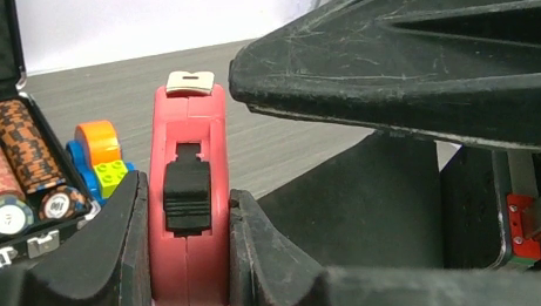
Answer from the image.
Need the farther of the spot at pixel (529,33) and the spot at pixel (100,75) from the camera.

spot at pixel (100,75)

I'm checking: the spot at pixel (252,102) further than 0.05 m from the camera?

yes

Estimate the camera's range to the spot at pixel (216,89). (Unit: m) A rough figure will do. Just the number.

0.14

How far into the scene is the spot at pixel (317,116), counting from the camera, in m? A rough figure will do. Just the number.

0.10

For this image, determine the depth of the spot at pixel (128,235). (Unit: m) A rough figure will do. Just the number.

0.10

